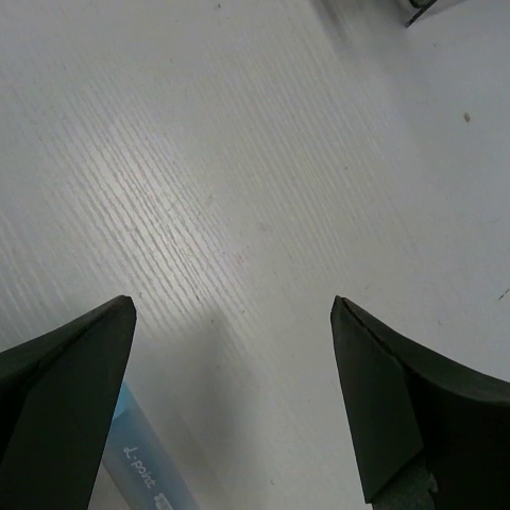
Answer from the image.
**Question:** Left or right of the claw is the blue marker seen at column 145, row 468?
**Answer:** left

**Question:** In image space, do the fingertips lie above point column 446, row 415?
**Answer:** yes

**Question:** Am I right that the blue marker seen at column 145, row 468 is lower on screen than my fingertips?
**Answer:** yes

